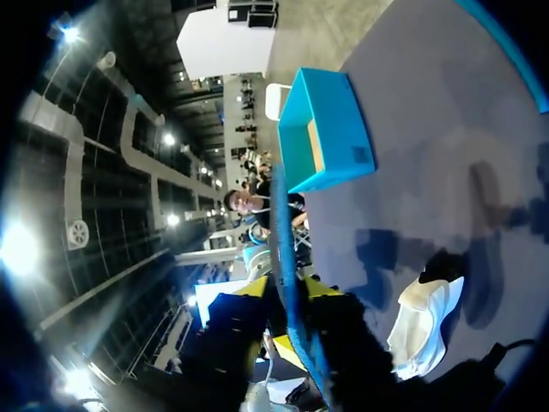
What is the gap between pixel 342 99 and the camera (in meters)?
0.375

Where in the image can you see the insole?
(287, 250)

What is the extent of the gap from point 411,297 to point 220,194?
8.375 m

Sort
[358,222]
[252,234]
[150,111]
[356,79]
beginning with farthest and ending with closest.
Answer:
[150,111] → [252,234] → [358,222] → [356,79]

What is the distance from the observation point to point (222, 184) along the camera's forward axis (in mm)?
7781

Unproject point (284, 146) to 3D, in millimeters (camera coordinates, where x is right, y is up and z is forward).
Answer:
(-8, 266, 709)

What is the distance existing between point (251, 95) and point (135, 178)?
5527 mm

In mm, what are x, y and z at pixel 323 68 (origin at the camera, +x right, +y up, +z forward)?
(469, 1790, 1707)

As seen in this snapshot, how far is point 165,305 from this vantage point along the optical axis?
510.6 cm

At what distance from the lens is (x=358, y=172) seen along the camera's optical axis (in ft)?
1.322

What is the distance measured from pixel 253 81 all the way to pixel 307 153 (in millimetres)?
7150

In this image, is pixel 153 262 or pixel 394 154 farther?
pixel 153 262

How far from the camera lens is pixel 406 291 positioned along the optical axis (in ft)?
0.689

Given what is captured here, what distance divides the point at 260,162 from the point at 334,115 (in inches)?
221.61

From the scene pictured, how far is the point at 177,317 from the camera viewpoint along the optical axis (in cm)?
540.1

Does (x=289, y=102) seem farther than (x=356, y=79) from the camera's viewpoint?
Yes

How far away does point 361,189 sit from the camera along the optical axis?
0.462m

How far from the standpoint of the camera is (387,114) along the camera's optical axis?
0.305m
